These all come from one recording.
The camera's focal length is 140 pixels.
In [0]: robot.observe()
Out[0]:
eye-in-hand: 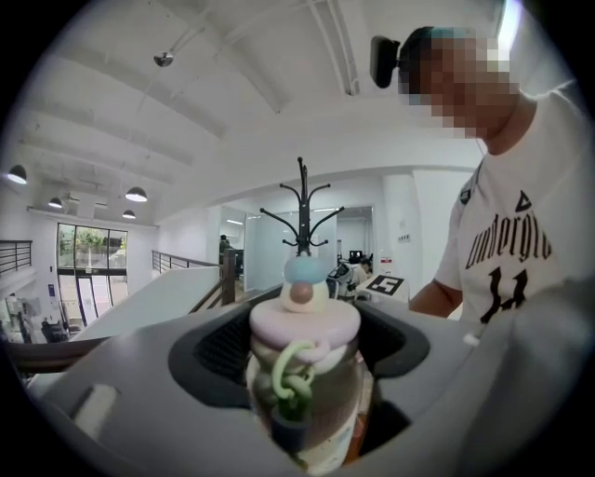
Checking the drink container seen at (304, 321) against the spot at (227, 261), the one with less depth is the drink container seen at (304, 321).
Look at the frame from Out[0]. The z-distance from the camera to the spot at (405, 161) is 1.17 m.
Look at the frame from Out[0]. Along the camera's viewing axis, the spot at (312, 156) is 1.64 m out.
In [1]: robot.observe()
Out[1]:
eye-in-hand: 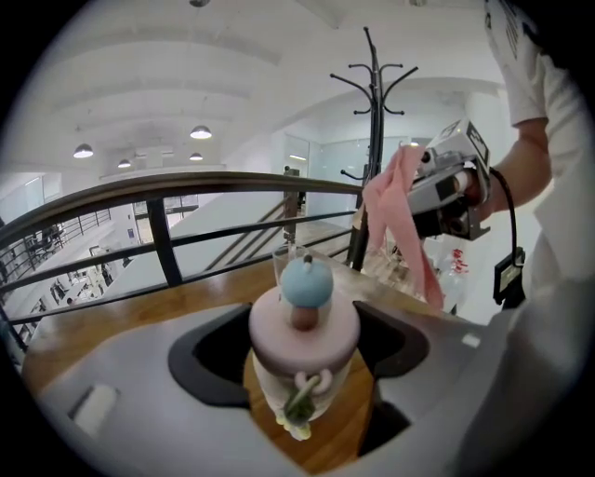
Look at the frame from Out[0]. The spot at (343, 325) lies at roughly 0.07 m from the camera.
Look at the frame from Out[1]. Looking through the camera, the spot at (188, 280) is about 0.48 m away.
